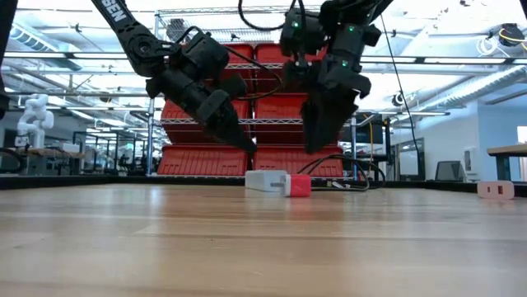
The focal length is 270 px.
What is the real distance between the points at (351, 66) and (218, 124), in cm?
22.4
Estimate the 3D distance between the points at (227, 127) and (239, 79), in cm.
8.4
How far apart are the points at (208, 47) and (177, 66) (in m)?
0.064
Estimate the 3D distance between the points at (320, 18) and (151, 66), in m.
0.289
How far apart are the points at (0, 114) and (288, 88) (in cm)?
45.3
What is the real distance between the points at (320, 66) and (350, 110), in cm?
8.4
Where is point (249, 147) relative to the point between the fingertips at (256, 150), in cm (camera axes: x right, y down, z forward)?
-1.1, -0.6, -0.8
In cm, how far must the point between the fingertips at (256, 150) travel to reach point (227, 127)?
6.4
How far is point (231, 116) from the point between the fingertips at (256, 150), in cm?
7.5
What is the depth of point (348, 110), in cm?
37.1
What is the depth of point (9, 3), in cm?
41.0
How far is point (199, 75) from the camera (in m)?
0.485
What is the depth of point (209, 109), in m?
0.382
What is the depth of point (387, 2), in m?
0.426
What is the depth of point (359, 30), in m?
0.410
